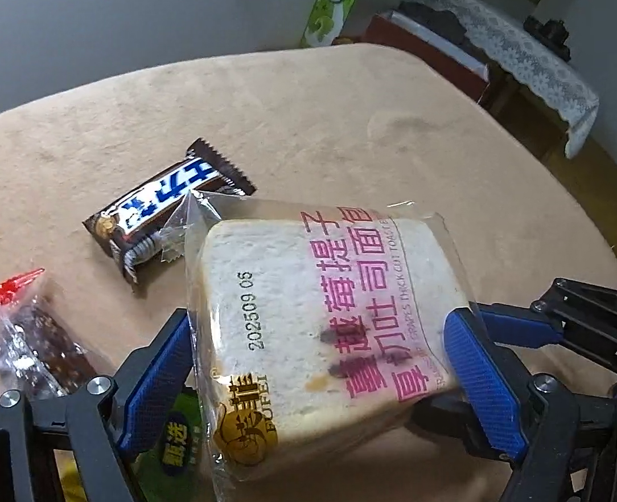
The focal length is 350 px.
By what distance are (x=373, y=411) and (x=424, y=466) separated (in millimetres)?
66

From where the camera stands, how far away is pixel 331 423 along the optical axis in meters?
0.090

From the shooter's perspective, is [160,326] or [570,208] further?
[570,208]

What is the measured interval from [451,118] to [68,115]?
33.4 centimetres

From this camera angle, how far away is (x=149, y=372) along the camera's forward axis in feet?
0.268

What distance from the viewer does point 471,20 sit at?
91.6 centimetres

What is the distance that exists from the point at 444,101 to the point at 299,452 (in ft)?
1.174

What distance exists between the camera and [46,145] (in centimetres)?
15.2

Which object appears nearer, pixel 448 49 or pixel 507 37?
pixel 448 49

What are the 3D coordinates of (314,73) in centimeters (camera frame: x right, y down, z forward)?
(0.4, -15.5, 27.9)

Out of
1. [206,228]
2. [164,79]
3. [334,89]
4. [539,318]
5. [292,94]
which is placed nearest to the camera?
[206,228]

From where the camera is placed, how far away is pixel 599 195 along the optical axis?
1.149 metres

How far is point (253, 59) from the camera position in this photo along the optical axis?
263 millimetres

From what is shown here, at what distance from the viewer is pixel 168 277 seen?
143 millimetres

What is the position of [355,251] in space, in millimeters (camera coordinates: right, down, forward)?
(16, 0, 121)

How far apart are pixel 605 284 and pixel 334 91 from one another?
321 millimetres

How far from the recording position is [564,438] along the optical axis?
0.053 meters

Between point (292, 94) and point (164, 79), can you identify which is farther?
point (292, 94)

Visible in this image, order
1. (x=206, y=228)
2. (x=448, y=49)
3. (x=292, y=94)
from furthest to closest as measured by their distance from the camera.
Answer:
(x=448, y=49) > (x=292, y=94) > (x=206, y=228)

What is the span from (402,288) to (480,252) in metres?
0.123

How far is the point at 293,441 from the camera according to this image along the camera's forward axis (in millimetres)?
85

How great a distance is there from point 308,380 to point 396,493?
7.8 centimetres

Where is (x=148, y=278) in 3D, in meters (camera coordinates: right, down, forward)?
(-0.069, 0.013, 0.139)
